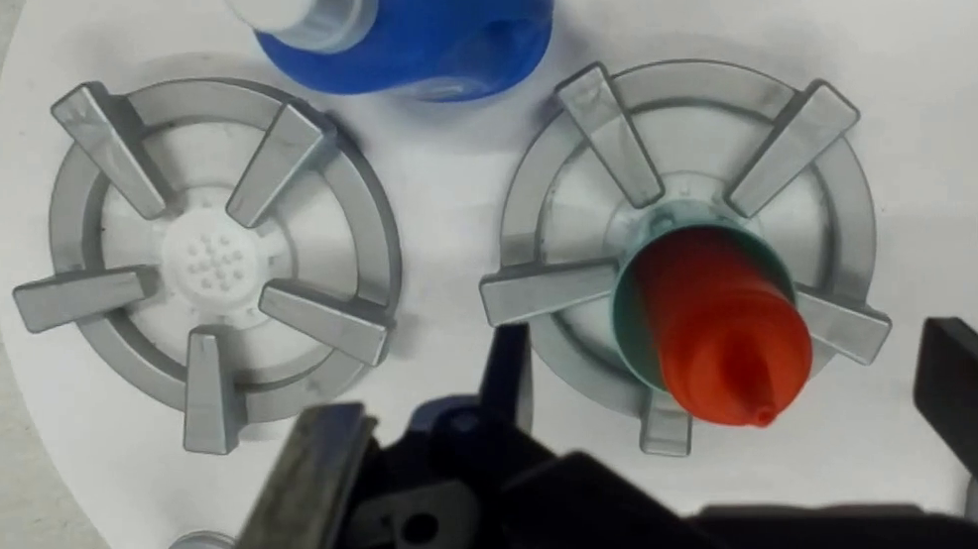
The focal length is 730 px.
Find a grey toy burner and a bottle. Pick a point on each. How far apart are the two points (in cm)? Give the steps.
Grey toy burner: pixel (212, 278), depth ≈ 26.6 cm
Bottle: pixel (397, 3), depth ≈ 15.6 cm
Gap across the image ≈ 11.4 cm
Depth gap = 26.6 - 15.6 = 11.0 cm
Total distance = √(gap across the image² + depth gap²) = √(11.4² + 11.0²) = 15.8 cm
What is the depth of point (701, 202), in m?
0.254
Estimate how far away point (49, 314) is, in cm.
25.9
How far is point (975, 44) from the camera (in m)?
0.246
